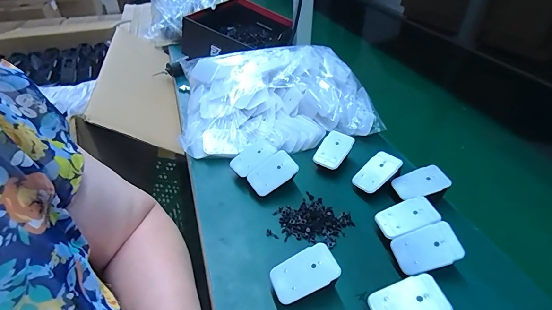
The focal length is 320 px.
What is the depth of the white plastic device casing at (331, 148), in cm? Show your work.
Endpoints: (344, 134), (322, 166)
Actual size ≈ 6.3 cm
Apparent size = √((344 − 322)² + (166 − 134)²) = 39 px
Depth = focal length × actual size ÷ apparent size = 320 × 6.3 ÷ 39 = 51.7 cm
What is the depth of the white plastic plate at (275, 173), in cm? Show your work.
Endpoints: (252, 189), (292, 159)
Actual size ≈ 7.3 cm
Apparent size = √((292 − 252)² + (189 − 159)²) = 50 px
Depth = focal length × actual size ÷ apparent size = 320 × 7.3 ÷ 50 = 46.7 cm
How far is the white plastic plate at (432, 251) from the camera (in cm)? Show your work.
Endpoints: (396, 262), (457, 238)
Actual size ≈ 7.5 cm
Apparent size = √((457 − 396)² + (262 − 238)²) = 66 px
Depth = focal length × actual size ÷ apparent size = 320 × 7.5 ÷ 66 = 36.4 cm
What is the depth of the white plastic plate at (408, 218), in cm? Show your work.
Endpoints: (379, 228), (434, 207)
Actual size ≈ 7.4 cm
Apparent size = √((434 − 379)² + (228 − 207)²) = 59 px
Depth = focal length × actual size ÷ apparent size = 320 × 7.4 ÷ 59 = 40.1 cm
